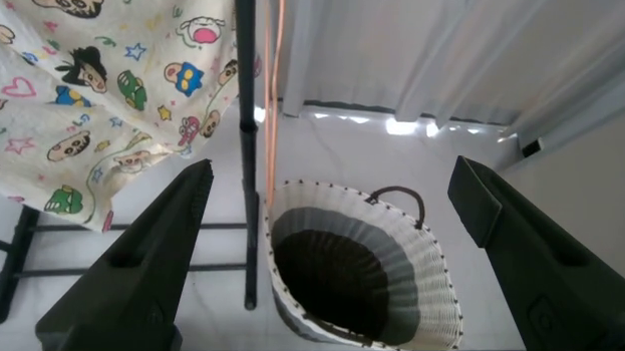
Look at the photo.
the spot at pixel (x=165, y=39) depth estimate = 41.6cm.
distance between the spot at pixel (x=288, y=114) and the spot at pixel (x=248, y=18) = 106.4cm.
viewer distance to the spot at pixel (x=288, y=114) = 140.9cm.
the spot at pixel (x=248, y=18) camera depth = 35.0cm.
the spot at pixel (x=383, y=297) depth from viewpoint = 102.4cm.
